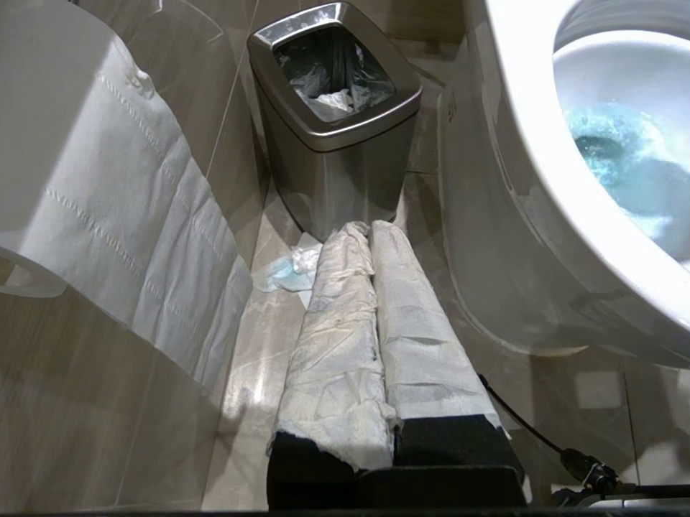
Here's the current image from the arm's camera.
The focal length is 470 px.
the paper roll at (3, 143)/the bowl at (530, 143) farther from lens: the bowl
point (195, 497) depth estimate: 0.596 m
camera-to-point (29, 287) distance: 0.181 m
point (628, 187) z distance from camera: 0.606 m
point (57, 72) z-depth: 0.170 m
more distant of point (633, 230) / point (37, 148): point (633, 230)
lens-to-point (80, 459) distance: 0.340 m
